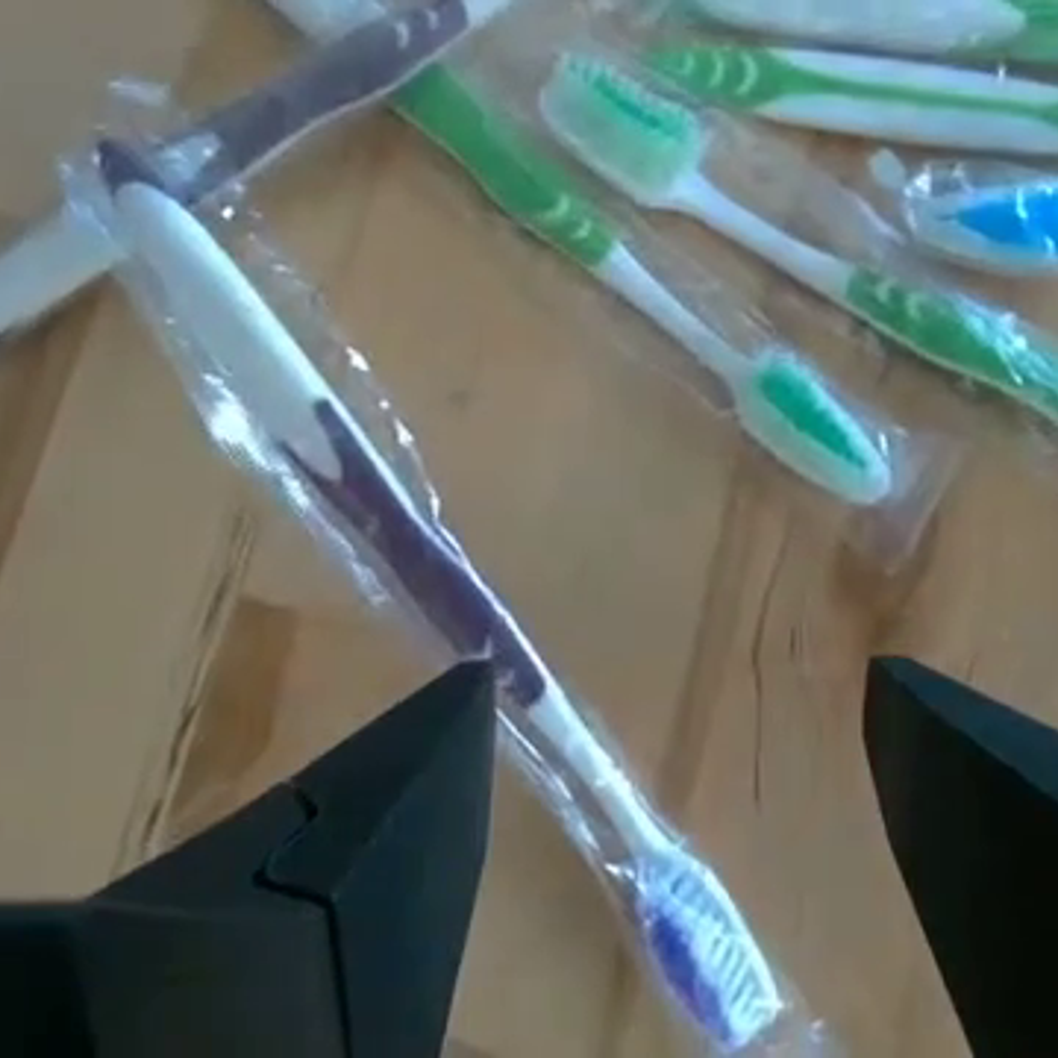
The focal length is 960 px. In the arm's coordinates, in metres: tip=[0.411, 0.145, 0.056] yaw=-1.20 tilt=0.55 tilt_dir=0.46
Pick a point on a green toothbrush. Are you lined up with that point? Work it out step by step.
Green toothbrush: pixel (794, 415)
Spot straight below the gripper: (687, 697)
Error right in the image ≈ 0.018 m
Error up in the image ≈ 0.047 m
Image right, in the arm's axes = (cos(yaw), sin(yaw)) = (cos(-1.20), sin(-1.20)) = (0.362, -0.932)
Image up, in the arm's axes = (-sin(yaw), cos(yaw)) = (0.932, 0.362)
Move = error right · image right + error up · image up = 0.018 · (0.362, -0.932) + 0.047 · (0.932, 0.362) = (0.050, 0.000) m
New position = tip + move = (0.411, 0.145) + (0.050, 0.000) = (0.461, 0.145) m
Distance to move = √(0.050² + 0.000²) = 0.050 m
Lined up (within 0.02 m)? 0.050 ≥ 0.02, so no
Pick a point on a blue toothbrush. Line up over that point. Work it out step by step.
Blue toothbrush: pixel (1035, 221)
Spot straight below the gripper: (687, 697)
Error right in the image ≈ 0.060 m
Error up in the image ≈ 0.081 m
Image right, in the arm's axes = (cos(yaw), sin(yaw)) = (cos(-1.20), sin(-1.20)) = (0.362, -0.932)
Image up, in the arm's axes = (-sin(yaw), cos(yaw)) = (0.932, 0.362)
Move = error right · image right + error up · image up = 0.060 · (0.362, -0.932) + 0.081 · (0.932, 0.362) = (0.097, -0.027) m
New position = tip + move = (0.411, 0.145) + (0.097, -0.027) = (0.508, 0.118) m
Distance to move = √(0.097² + (-0.027)²) = 0.101 m
Lined up to begin with (within 0.02 m)? 0.101 ≥ 0.02, so no
